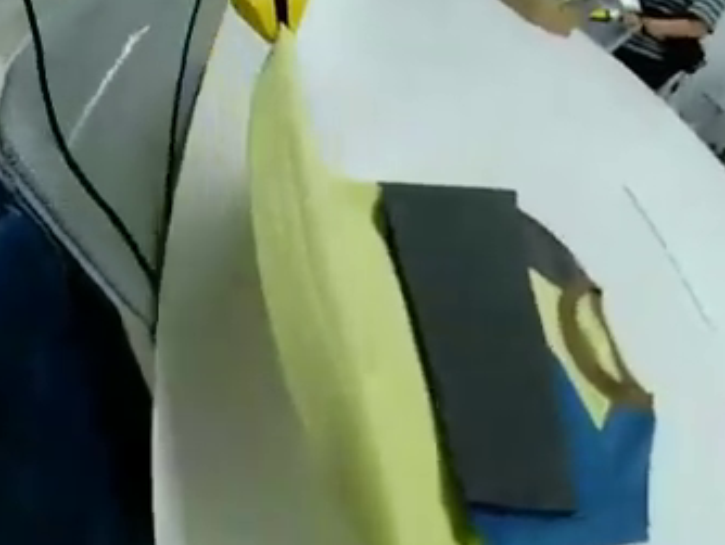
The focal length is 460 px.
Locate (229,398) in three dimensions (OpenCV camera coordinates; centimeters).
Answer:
(-8.1, 7.3, 26.0)

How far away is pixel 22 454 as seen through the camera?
191mm

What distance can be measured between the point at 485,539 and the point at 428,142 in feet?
1.349

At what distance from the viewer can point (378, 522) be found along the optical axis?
0.399 ft

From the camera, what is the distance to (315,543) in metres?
0.214

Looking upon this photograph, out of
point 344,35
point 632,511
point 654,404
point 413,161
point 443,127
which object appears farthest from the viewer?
point 344,35

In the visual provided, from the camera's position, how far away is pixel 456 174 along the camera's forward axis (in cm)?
47.4

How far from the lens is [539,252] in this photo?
41.3 centimetres

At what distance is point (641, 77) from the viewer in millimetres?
1419

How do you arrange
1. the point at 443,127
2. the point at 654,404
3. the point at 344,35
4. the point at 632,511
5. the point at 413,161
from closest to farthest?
1. the point at 632,511
2. the point at 654,404
3. the point at 413,161
4. the point at 443,127
5. the point at 344,35

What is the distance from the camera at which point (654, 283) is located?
453 mm

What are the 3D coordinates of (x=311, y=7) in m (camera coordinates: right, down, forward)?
(-0.103, -0.524, 0.789)

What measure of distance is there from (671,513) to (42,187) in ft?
1.583

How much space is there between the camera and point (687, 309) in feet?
1.448

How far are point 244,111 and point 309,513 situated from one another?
41.0cm

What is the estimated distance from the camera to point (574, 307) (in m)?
0.377

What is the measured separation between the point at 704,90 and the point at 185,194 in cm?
291.8

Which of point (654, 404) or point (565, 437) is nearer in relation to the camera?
point (565, 437)

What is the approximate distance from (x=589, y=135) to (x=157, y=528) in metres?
0.769

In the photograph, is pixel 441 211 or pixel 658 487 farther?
pixel 441 211

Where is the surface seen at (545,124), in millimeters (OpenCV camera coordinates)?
(269, -237, 642)

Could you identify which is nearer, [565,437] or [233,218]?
[565,437]

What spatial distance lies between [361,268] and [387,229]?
0.053 meters
